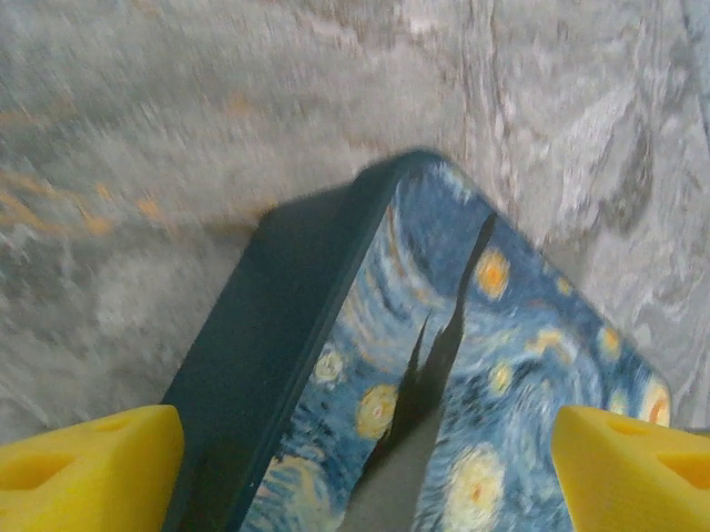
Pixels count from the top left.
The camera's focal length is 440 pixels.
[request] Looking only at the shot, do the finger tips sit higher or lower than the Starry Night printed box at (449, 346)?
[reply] Lower.
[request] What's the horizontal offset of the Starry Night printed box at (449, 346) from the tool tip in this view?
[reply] 2 cm right.
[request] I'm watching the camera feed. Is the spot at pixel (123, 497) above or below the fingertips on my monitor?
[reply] Below.
